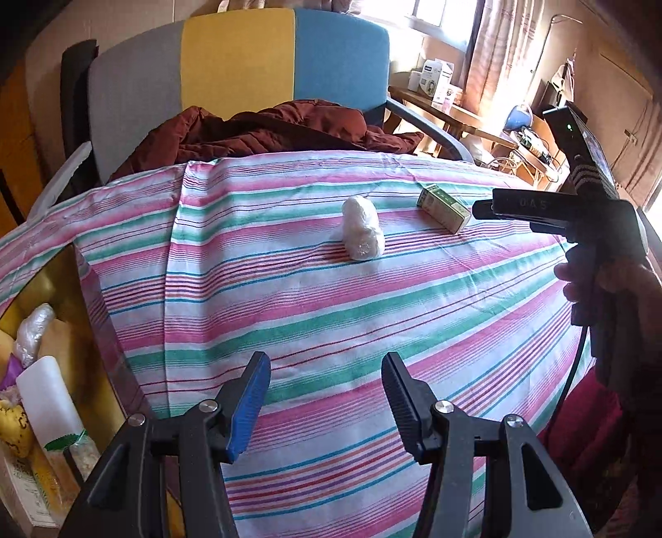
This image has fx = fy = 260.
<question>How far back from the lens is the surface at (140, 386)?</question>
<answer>14.8 cm</answer>
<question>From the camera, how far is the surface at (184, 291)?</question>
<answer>20.5 cm</answer>
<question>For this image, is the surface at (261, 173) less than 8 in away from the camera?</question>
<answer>no</answer>
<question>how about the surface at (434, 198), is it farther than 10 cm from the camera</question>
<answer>yes</answer>
